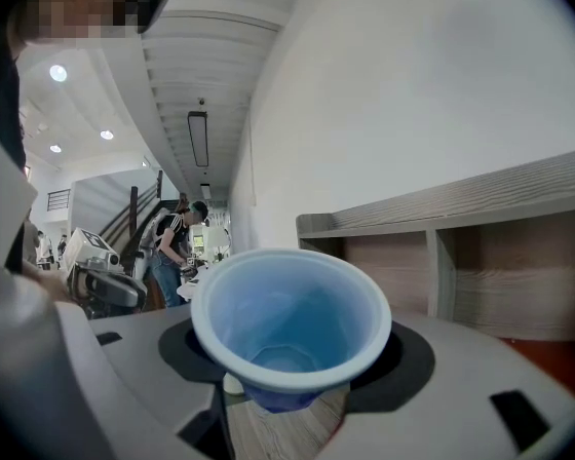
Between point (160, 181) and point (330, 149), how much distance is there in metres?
7.47

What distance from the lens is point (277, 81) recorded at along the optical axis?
30.45 inches

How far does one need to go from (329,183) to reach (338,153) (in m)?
0.10

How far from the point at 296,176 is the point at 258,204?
711mm

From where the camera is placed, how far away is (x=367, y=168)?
0.34m

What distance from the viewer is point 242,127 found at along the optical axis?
1948mm

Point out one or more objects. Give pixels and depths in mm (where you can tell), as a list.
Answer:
- empty cup (290, 327): 107 mm
- shelf (462, 244)

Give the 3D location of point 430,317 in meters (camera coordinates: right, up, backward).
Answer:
(0.167, -0.106, -0.127)

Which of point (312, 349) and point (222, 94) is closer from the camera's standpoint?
point (312, 349)

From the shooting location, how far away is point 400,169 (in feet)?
0.85

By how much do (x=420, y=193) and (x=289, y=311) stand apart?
0.952ft

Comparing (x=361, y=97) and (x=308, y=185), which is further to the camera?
(x=308, y=185)

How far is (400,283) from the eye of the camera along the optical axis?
0.925ft

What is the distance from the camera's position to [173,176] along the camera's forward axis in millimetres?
2700

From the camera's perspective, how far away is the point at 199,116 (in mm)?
1237

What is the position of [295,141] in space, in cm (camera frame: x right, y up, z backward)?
(3.2, 40.8, -64.9)

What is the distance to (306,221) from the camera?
42.0 cm

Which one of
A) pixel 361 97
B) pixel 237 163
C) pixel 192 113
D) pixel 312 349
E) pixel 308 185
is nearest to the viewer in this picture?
pixel 312 349
